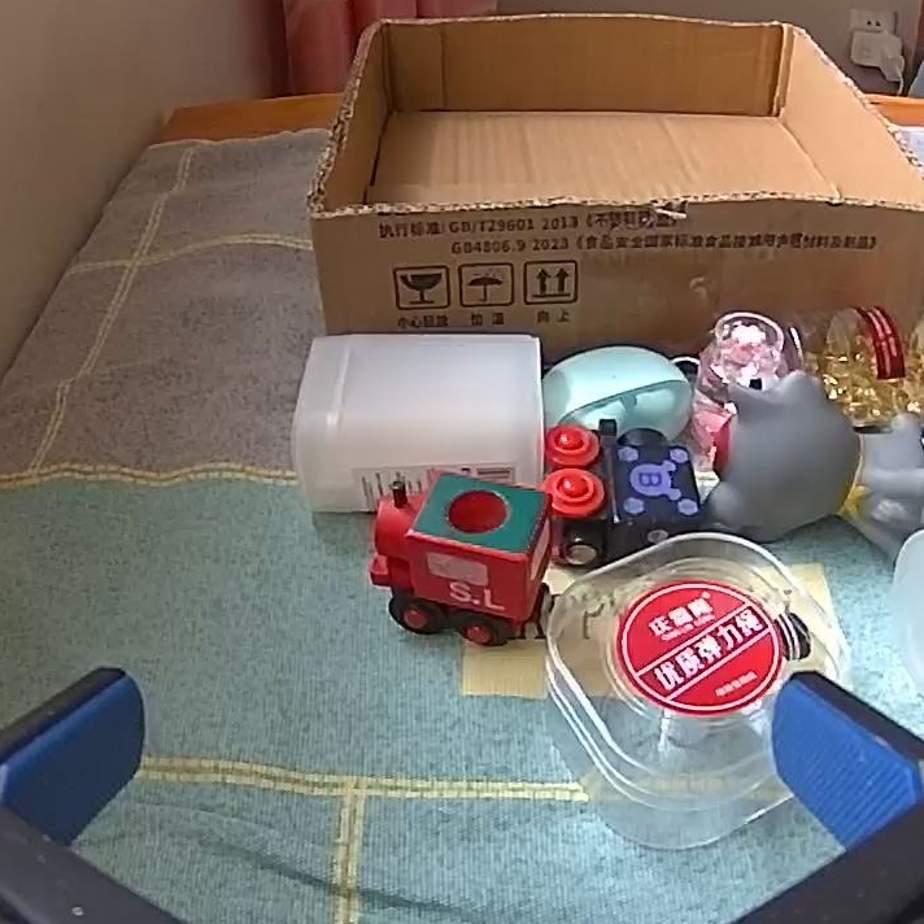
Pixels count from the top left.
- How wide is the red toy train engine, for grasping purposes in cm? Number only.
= 5.1
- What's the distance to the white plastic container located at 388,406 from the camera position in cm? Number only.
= 32.5
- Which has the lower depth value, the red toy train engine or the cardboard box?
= red toy train engine
